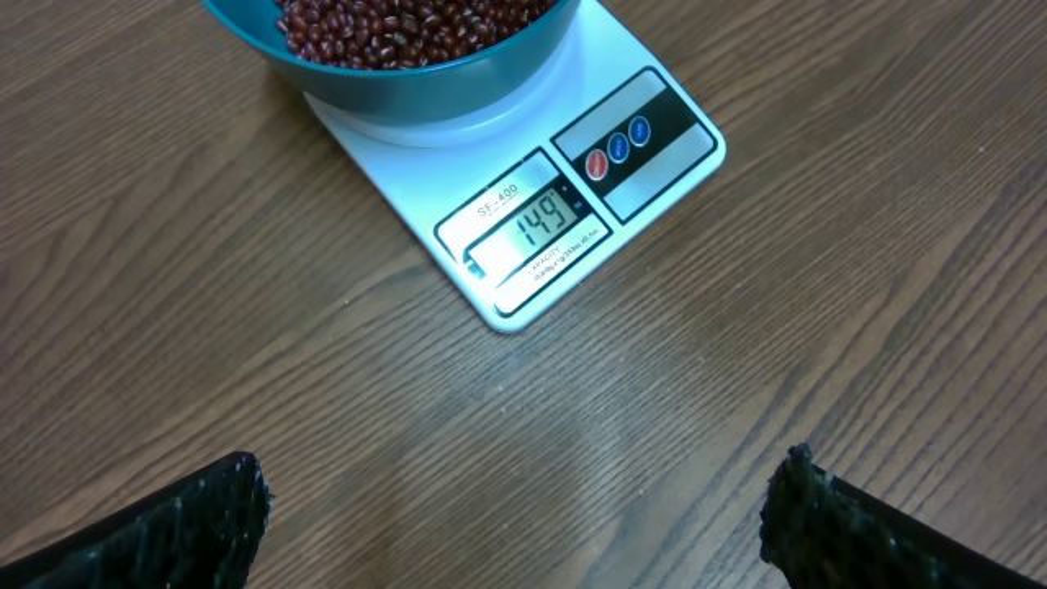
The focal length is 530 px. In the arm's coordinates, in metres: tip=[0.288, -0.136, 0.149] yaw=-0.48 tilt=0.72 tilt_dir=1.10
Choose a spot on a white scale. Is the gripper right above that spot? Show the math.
White scale: at (525, 185)
Going straight down, the gripper lands at: (525, 456)
Error right in the picture ≈ -0.001 m
Error up in the picture ≈ 0.125 m
Picture right, in the arm's axes = (cos(yaw), sin(yaw)) = (cos(-0.48), sin(-0.48)) = (0.887, -0.462)
Picture up, in the arm's axes = (-sin(yaw), cos(yaw)) = (0.462, 0.887)
Move = error right * picture right + error up * picture up = -0.001 * (0.887, -0.462) + 0.125 * (0.462, 0.887) = (0.057, 0.111) m
Target = tip + move = (0.288, -0.136) + (0.057, 0.111) = (0.345, -0.025) m
Distance to move = sqrt(0.057^2 + 0.111^2) = 0.125 m
Lined up (within 0.02 m)? 0.125 >= 0.02, so no
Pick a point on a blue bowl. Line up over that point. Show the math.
Blue bowl: at (398, 97)
Going straight down, the gripper lands at: (525, 456)
Error right in the picture ≈ -0.048 m
Error up in the picture ≈ 0.128 m
Picture right, in the arm's axes = (cos(yaw), sin(yaw)) = (cos(-0.48), sin(-0.48)) = (0.887, -0.462)
Picture up, in the arm's axes = (-sin(yaw), cos(yaw)) = (0.462, 0.887)
Move = error right * picture right + error up * picture up = -0.048 * (0.887, -0.462) + 0.128 * (0.462, 0.887) = (0.017, 0.136) m
Target = tip + move = (0.288, -0.136) + (0.017, 0.136) = (0.305, 0.000) m
Distance to move = sqrt(0.017^2 + 0.136^2) = 0.137 m
Lined up already (within 0.02 m)? 0.137 >= 0.02, so no
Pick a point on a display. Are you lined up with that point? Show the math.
Display: at (543, 218)
Going straight down, the gripper lands at: (525, 456)
Error right in the picture ≈ 0.009 m
Error up in the picture ≈ 0.109 m
Picture right, in the arm's axes = (cos(yaw), sin(yaw)) = (cos(-0.48), sin(-0.48)) = (0.887, -0.462)
Picture up, in the arm's axes = (-sin(yaw), cos(yaw)) = (0.462, 0.887)
Move = error right * picture right + error up * picture up = 0.009 * (0.887, -0.462) + 0.109 * (0.462, 0.887) = (0.058, 0.093) m
Target = tip + move = (0.288, -0.136) + (0.058, 0.093) = (0.346, -0.043) m
Distance to move = sqrt(0.058^2 + 0.093^2) = 0.110 m
Lined up (within 0.02 m)? 0.110 >= 0.02, so no
